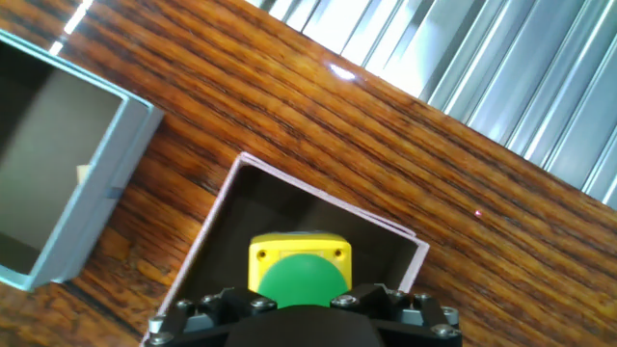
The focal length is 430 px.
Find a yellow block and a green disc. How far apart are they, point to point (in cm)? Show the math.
Yellow block: pixel (275, 246), depth: about 29.0 cm
Green disc: pixel (303, 280), depth: about 26.5 cm
Gap in the image plane: about 2.5 cm
Depth gap = 29.0 - 26.5 = 2.5 cm
Straight-line distance = sqrt(gap in the image plane^2 + depth gap^2) = sqrt(2.5^2 + 2.5^2) = 3.5 cm
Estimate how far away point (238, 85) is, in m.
0.37
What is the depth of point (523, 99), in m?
0.38
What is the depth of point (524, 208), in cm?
37.1
